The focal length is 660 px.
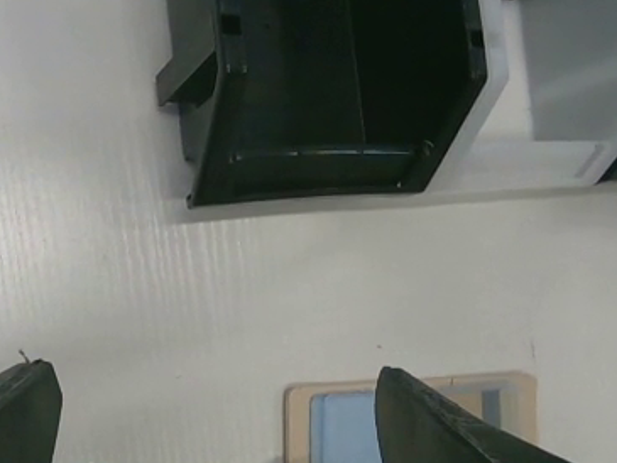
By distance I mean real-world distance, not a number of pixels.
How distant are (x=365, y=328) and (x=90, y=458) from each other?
0.150m

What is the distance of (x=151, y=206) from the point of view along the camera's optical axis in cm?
29.3

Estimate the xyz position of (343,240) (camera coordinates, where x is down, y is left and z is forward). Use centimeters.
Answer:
(0.5, -1.7, 33.9)

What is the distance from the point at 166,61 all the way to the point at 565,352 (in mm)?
281

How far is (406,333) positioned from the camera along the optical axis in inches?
13.84

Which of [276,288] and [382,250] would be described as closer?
[276,288]

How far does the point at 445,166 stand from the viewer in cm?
32.1

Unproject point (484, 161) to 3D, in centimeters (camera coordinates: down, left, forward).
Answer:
(-3.3, -8.3, 33.1)

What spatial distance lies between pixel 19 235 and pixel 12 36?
84 mm

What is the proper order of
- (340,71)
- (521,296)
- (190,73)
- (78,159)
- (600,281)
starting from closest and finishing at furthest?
(190,73), (78,159), (340,71), (521,296), (600,281)

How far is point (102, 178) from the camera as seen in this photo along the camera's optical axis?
284 mm

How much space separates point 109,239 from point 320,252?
0.105 meters

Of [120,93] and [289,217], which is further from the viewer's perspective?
[289,217]

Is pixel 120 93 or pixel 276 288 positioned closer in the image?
pixel 120 93

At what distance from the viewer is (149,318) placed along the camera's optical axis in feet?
0.940

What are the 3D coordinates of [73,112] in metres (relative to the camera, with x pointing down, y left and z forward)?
(-0.051, 0.101, 0.281)

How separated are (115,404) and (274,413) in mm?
77

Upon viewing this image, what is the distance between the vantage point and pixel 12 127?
268mm

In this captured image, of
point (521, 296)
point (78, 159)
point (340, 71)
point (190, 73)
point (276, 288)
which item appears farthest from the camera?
point (521, 296)

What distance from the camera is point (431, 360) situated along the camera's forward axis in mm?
358

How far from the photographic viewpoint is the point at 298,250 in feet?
1.070

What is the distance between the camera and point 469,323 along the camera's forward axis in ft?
1.221

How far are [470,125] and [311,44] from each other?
89mm
